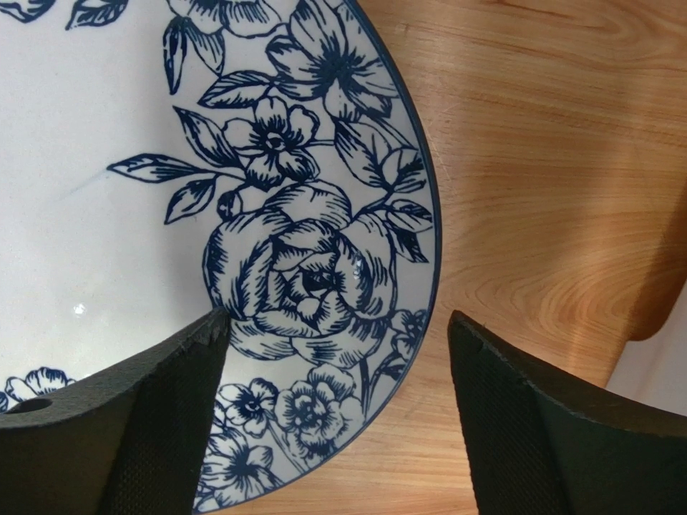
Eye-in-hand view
On which side, left or right, of the fingers is the blue floral plate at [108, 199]?
Answer: Left.
how far ahead along the gripper direction is the blue floral plate
Answer: 1.5 cm.
